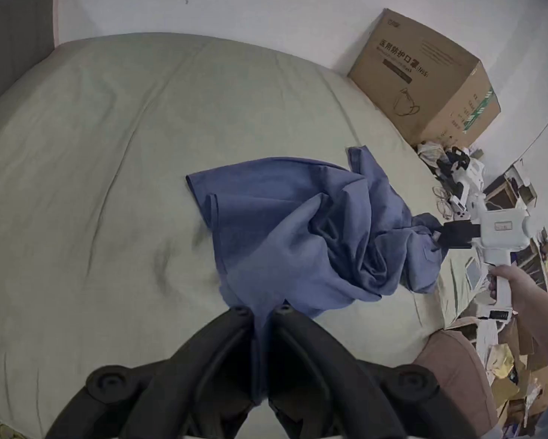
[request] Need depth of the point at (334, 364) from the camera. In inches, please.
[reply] Around 2.3 inches
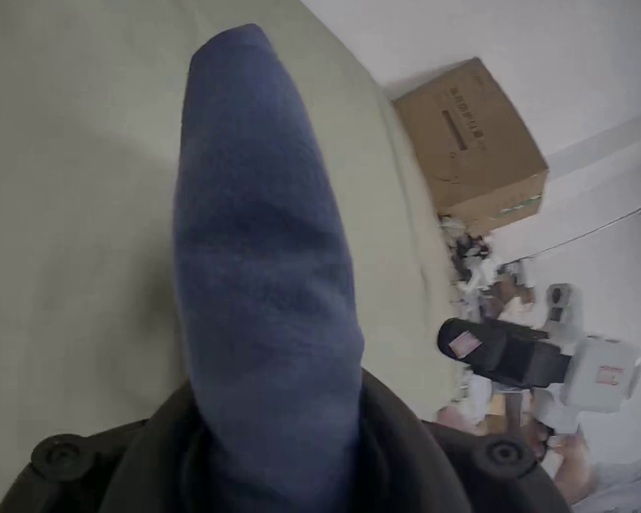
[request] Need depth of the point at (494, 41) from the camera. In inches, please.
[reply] Around 31.5 inches
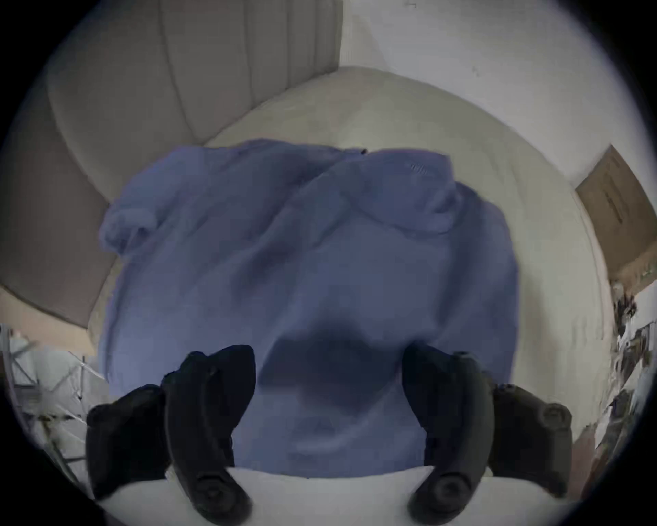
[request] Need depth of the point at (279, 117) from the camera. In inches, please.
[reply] Around 9.8 inches
